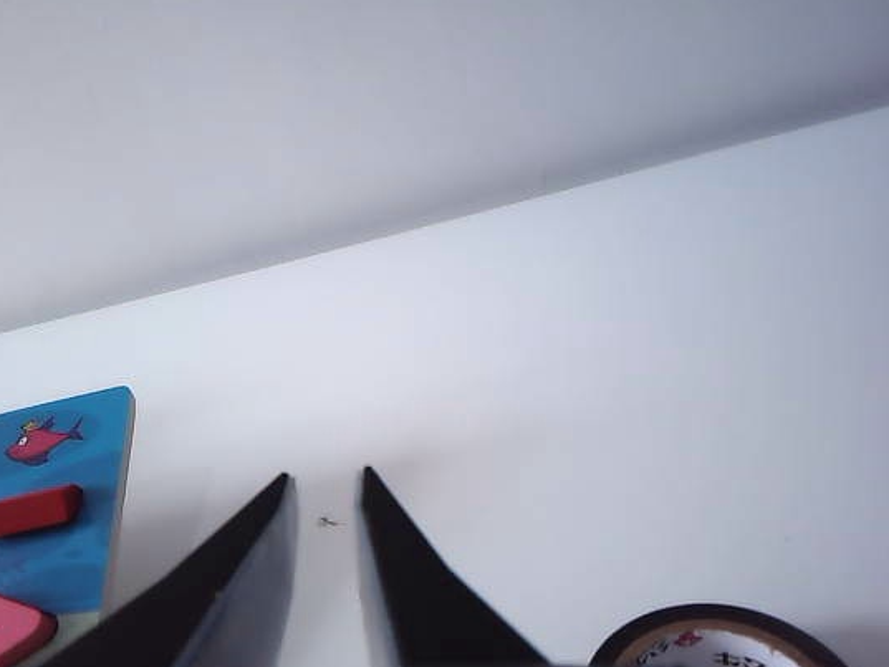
How far is it, along the gripper's heading, from the fingertips to the tape roll, in inches? No need to be exact. Use a full sentence. In the pointing direction, the distance still to close between the jaws and the tape roll is 1 inch.
How far left or right should I steer the arm to line up with the tape roll, in inches? No need to be exact. Use a full sentence. Measured sideways from the fingers, the position of the tape roll is 4 inches to the right.
